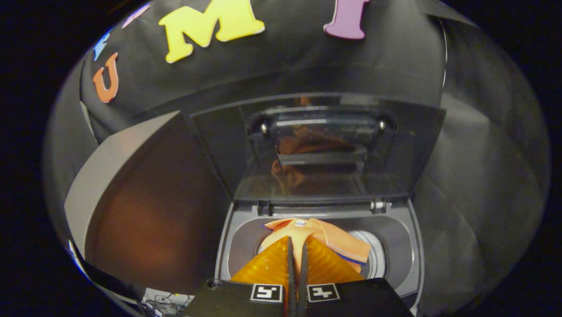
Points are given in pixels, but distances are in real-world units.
The distance of pixel (216, 142) from pixel (232, 204) is about 7 inches.
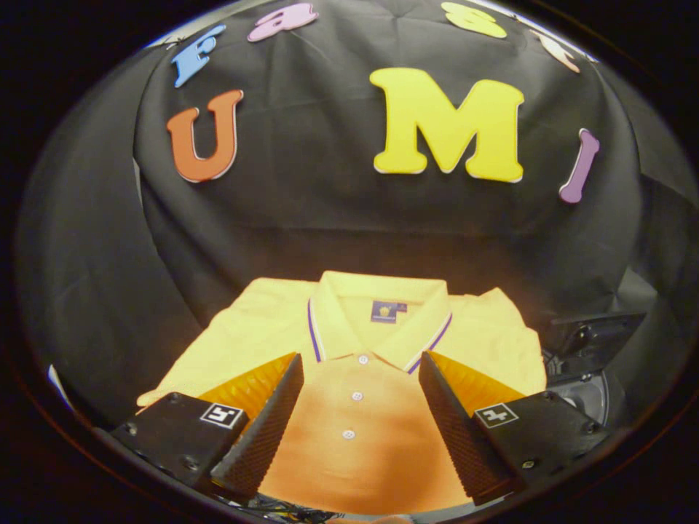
The distance of pixel (178, 279) from pixel (232, 133) is about 25 inches.
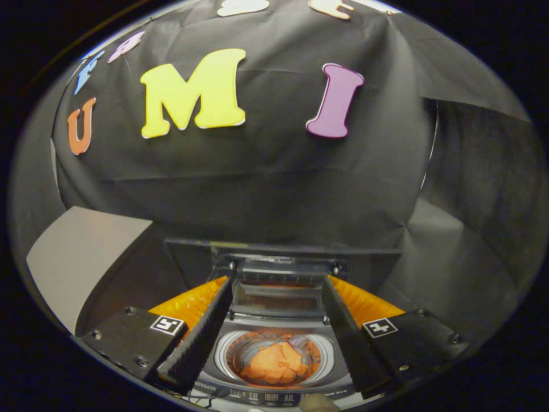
The distance of pixel (238, 153) from pixel (201, 191) is about 8 inches.
